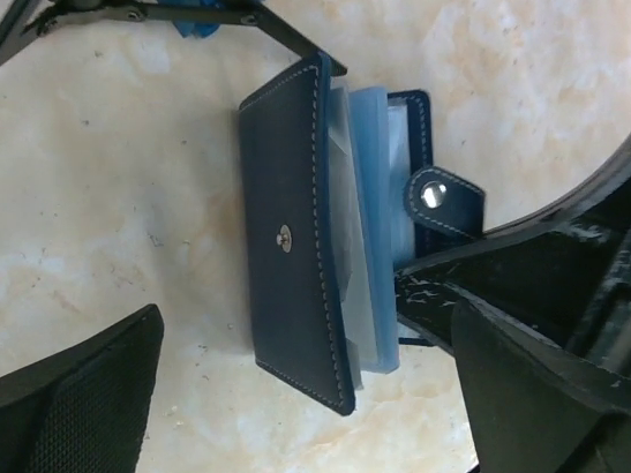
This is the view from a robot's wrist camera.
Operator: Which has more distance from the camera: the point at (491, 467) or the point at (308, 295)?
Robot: point at (308, 295)
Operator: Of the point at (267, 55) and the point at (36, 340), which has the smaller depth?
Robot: point at (36, 340)
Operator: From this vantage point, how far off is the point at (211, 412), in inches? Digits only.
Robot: 7.9
